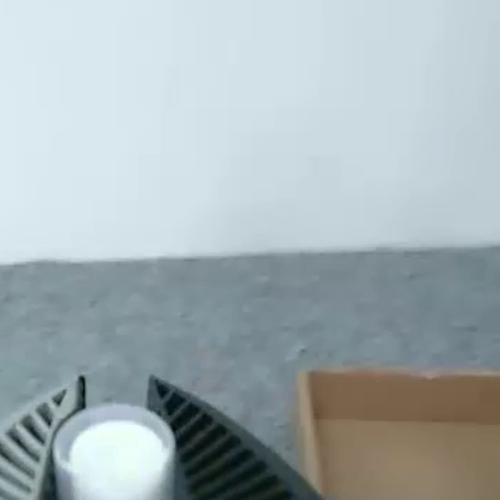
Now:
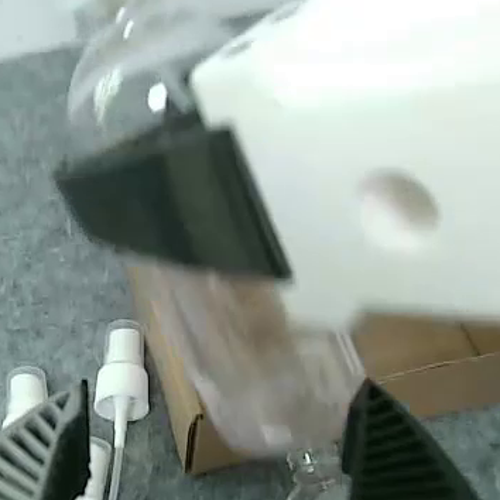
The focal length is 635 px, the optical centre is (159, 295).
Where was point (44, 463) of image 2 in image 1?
on the gripper
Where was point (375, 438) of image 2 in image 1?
on the gripper
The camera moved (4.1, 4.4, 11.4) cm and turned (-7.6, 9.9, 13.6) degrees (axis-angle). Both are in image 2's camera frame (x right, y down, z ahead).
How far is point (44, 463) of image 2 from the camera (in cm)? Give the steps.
Same point in image 1: it moves with the camera, so can't triangulate
Depth ≈ 10.0 cm
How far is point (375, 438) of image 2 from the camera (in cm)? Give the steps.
Same point in image 1: it moves with the camera, so can't triangulate
Depth ≈ 10.5 cm
